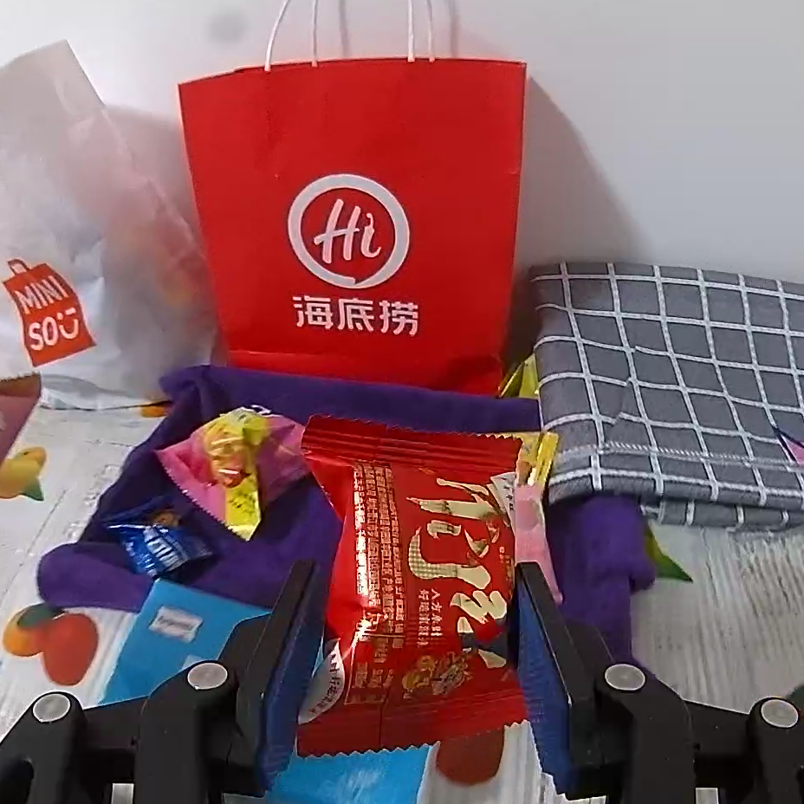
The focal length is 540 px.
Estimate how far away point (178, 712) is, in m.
0.07
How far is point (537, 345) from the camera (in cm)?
40.2
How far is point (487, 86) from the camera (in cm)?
26.3
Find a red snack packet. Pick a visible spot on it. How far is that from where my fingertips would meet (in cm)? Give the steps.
Where the fingertips would meet: pixel (420, 586), depth ≈ 12.9 cm
Red snack packet: pixel (417, 668), depth ≈ 9.9 cm
Ahead = object depth - fingertip depth = 9.9 - 12.9 = -3.0 cm
Right of the fingertips ≈ -0.1 cm
Down from the fingertips ≈ 0.9 cm
Distance = √(ahead² + right² + down²) = √((-3.0)² + (-0.1)² + 0.9²) = 3.1 cm
